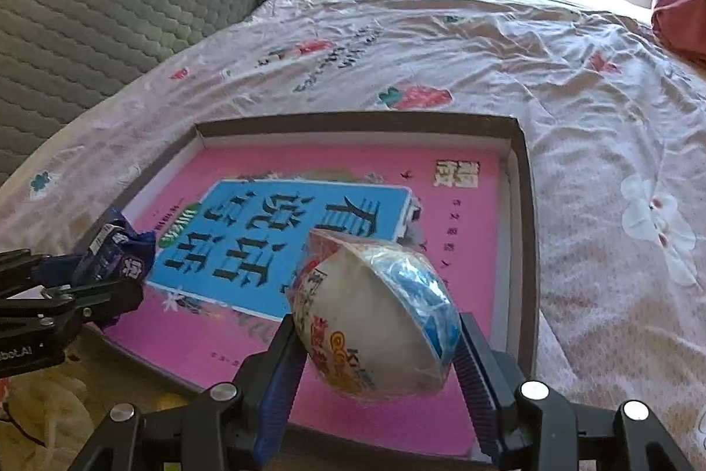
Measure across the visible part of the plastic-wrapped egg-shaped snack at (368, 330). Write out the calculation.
Actual size: about 4.5 cm
Edge pixels: (350, 395), (394, 244)
Size in the image = sqrt((394 - 350)^2 + (395 - 244)^2) = 157 px
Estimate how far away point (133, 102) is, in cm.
48.0
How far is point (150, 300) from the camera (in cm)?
19.2
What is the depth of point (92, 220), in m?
0.26
